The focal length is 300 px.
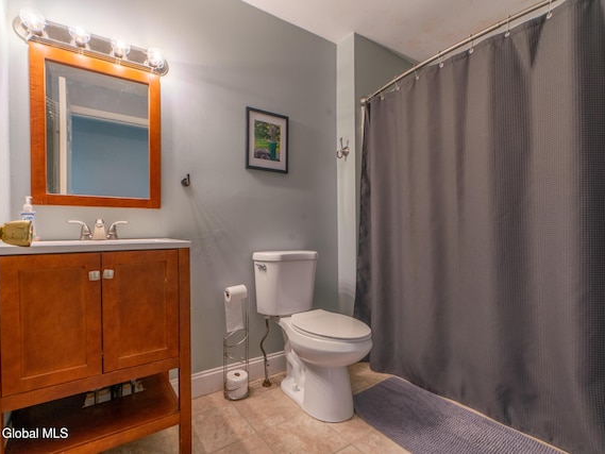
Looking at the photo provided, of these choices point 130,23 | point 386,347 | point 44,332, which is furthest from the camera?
point 386,347

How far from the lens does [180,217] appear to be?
1.60 meters

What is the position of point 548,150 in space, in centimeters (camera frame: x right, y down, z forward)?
(100, -31, 125)

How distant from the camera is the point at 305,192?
207 cm

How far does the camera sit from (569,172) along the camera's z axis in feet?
3.88

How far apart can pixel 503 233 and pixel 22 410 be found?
2.14 meters

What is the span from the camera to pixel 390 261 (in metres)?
1.88

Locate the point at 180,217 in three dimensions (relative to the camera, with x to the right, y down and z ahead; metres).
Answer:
(-0.65, -0.05, 1.60)

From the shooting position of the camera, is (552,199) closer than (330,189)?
Yes

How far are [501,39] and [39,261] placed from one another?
2.01 m

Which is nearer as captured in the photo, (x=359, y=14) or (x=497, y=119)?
(x=497, y=119)

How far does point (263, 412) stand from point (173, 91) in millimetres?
1705

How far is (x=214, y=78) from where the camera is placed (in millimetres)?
1718

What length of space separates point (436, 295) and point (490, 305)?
0.91 ft

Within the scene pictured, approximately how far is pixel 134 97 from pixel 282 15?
42.8 inches

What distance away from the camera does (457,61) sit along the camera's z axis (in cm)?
154

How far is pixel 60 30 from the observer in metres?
1.31

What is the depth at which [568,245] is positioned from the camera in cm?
118

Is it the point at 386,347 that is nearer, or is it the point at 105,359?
the point at 105,359

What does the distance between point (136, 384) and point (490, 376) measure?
1.61 m

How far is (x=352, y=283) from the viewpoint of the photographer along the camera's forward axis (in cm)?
214

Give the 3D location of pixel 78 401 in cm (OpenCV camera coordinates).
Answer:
(-92, 71, 123)

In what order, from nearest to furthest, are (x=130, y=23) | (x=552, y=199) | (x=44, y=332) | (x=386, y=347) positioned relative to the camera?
(x=44, y=332), (x=552, y=199), (x=130, y=23), (x=386, y=347)
